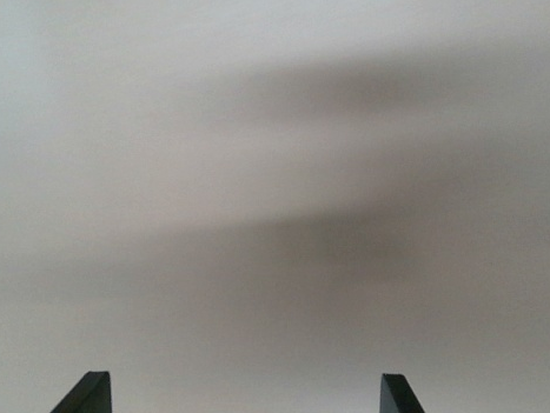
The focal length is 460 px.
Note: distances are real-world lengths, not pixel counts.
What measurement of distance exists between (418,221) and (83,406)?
213 mm

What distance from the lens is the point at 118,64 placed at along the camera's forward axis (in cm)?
26.7

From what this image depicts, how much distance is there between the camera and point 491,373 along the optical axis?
313 mm

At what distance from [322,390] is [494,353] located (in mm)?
123

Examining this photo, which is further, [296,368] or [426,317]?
[296,368]

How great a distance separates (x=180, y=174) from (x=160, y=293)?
0.092 metres

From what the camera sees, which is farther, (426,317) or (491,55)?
(426,317)

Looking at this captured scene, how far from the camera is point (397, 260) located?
11.46 inches

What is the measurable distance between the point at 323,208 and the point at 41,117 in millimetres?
185

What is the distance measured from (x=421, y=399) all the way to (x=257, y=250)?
0.542ft

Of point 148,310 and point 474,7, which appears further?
point 148,310

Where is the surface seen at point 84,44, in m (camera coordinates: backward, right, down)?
(-0.265, -0.111, -0.095)

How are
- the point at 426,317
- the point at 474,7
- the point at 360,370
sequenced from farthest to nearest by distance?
the point at 360,370, the point at 426,317, the point at 474,7

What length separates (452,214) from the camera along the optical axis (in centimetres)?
27.5

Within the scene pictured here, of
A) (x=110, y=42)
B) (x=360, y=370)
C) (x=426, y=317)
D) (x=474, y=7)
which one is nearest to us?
(x=474, y=7)

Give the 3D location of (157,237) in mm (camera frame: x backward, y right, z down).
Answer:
(-306, -79, 21)

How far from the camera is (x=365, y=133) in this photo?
0.264m

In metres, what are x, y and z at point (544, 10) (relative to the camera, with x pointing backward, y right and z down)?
(-0.229, 0.136, -0.099)

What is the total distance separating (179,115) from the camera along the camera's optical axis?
0.274 metres

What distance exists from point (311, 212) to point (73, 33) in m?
0.175

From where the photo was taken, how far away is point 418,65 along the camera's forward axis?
246 millimetres

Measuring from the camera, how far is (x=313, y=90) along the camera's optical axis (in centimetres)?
25.9

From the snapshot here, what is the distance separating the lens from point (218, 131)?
0.900 feet
